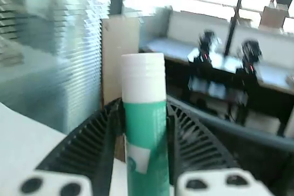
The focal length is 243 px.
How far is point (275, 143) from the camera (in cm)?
53.2
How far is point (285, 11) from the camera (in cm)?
154.8
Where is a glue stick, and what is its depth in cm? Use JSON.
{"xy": [146, 120], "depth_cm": 12.0}
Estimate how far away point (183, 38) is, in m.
1.859
